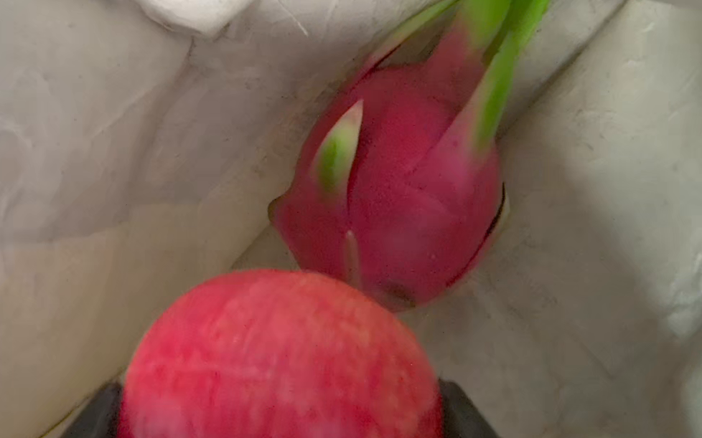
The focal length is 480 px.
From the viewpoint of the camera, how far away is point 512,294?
240 mm

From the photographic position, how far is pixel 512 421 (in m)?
0.23

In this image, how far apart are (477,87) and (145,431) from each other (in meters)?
0.16

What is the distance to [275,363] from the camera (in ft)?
0.26

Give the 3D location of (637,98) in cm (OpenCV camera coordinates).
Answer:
(11.4, -4.8, 21.4)

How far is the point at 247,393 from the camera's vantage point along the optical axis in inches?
3.06

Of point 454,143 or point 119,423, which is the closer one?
point 119,423

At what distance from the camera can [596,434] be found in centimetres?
21.8

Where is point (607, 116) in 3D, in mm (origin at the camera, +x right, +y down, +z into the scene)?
(105, -42, 220)

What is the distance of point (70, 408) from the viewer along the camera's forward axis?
0.16 m

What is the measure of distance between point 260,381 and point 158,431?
0.02m

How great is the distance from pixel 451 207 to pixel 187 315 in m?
0.12

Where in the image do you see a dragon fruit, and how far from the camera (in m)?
(398, 183), 0.187 m

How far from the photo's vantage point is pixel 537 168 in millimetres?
234

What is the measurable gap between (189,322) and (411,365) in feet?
0.13

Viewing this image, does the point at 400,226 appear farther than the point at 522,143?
No

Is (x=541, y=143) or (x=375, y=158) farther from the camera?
(x=541, y=143)

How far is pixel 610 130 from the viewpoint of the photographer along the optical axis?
0.721 feet
